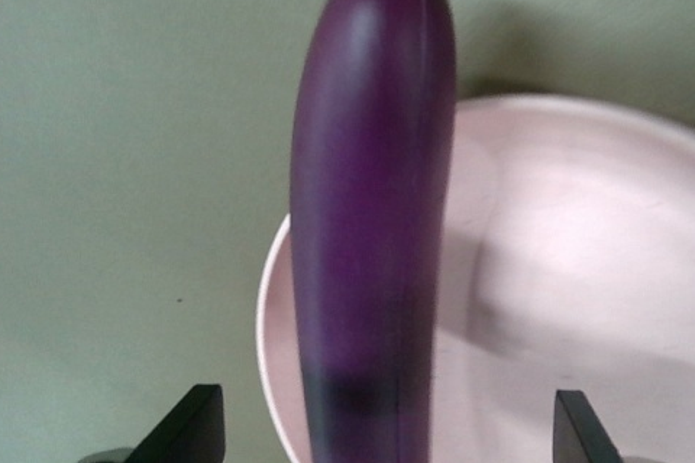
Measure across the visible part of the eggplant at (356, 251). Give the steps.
Physical span ≈ 3.5 cm
Opposite edges: (293, 248), (437, 256)
Span in pixels = √((437 − 293)² + (256 − 248)²) = 144 px
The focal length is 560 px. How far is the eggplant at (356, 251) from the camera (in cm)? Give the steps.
Distance = focal length × physical span ÷ span in pixels = 560 × 3.5 ÷ 144 = 13.6 cm
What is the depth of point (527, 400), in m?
0.192
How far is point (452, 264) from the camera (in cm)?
18.6
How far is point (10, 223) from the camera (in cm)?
28.8
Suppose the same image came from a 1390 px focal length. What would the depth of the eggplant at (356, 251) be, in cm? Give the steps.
Distance = focal length × physical span ÷ span in pixels = 1390 × 3.5 ÷ 144 = 33.8 cm
